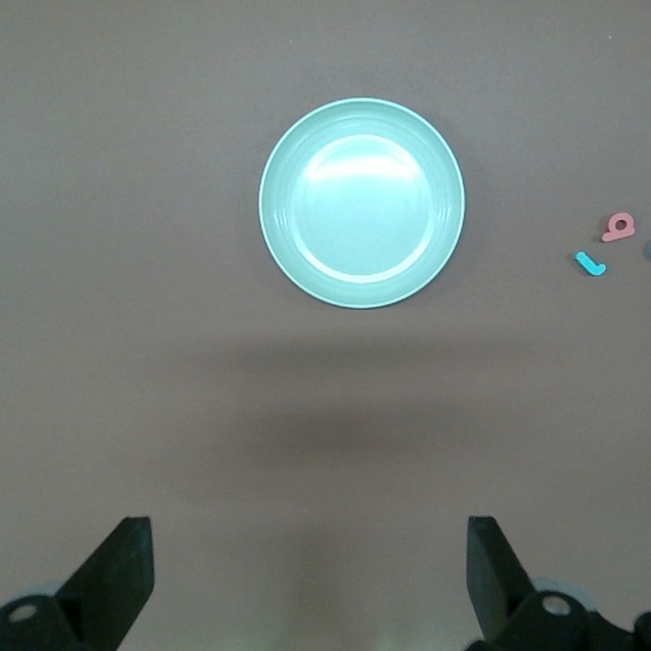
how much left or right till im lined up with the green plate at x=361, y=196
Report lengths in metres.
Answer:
Best guess: 0.025 meters to the right.
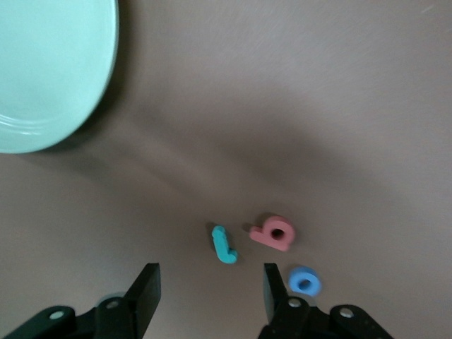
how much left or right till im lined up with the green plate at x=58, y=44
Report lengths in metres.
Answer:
Best guess: 0.110 meters to the left.
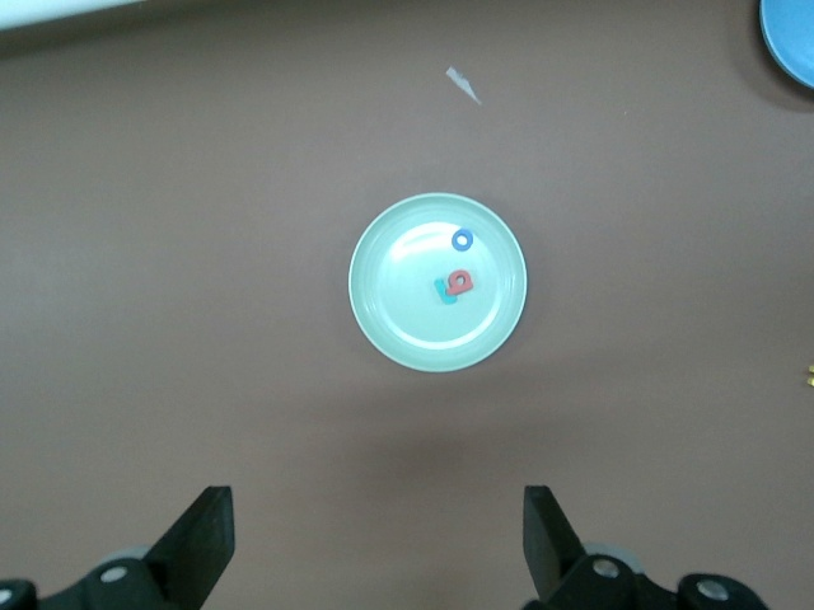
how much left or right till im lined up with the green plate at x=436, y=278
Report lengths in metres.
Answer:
Best guess: 0.039 meters to the right.
